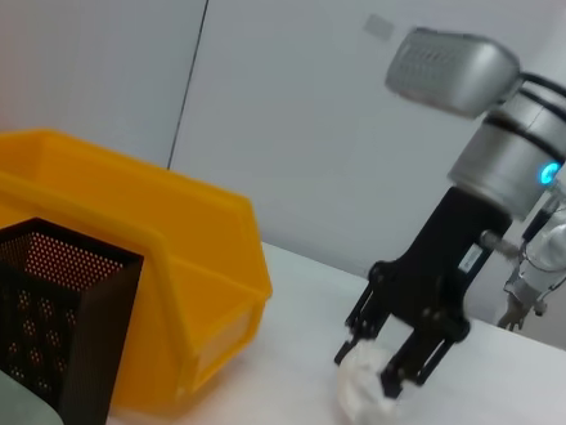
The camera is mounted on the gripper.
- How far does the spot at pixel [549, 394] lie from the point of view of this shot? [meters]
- 0.682 meters
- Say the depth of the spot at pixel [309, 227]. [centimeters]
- 89.0 centimeters
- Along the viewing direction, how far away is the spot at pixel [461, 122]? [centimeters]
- 82.7 centimeters
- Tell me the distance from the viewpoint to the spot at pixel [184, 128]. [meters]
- 0.902 meters
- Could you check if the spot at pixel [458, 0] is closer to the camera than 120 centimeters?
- yes
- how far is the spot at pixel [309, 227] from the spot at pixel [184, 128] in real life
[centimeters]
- 18.4 centimeters
